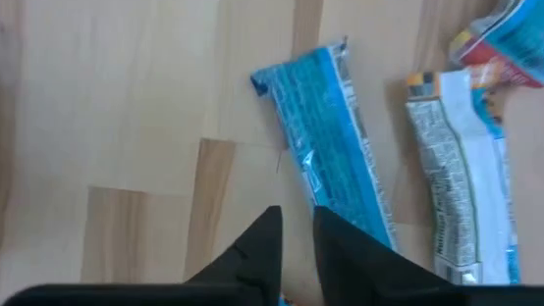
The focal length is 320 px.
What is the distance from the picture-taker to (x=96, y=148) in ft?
0.432

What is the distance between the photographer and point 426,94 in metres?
0.133

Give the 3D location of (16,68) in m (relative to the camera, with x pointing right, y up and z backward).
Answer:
(-0.104, 0.035, -0.128)

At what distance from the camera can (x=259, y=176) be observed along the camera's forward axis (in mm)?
137

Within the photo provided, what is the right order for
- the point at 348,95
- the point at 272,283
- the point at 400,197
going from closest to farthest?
the point at 272,283, the point at 348,95, the point at 400,197

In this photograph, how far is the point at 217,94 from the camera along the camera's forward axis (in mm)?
135

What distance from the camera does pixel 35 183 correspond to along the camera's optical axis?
0.426 ft

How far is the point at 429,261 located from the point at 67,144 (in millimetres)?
167

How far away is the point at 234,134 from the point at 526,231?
0.470 feet

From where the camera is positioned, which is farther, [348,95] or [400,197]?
[400,197]

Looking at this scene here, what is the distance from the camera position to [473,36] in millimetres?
132

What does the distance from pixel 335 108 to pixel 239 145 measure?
43mm

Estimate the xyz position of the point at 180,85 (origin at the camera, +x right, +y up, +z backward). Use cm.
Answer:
(-3.8, 2.8, -13.4)

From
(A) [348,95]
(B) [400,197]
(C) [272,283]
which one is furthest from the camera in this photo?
(B) [400,197]

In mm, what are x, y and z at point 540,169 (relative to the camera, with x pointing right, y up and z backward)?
(125, -8, -148)

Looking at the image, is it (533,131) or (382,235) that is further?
(533,131)

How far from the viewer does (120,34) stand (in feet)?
0.431

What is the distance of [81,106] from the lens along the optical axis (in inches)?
5.14

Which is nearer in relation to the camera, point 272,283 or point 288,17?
point 272,283

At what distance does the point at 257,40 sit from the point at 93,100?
73mm

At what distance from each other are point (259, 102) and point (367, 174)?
0.174 feet

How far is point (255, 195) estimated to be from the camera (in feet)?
0.451

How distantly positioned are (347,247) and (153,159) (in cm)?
9.2
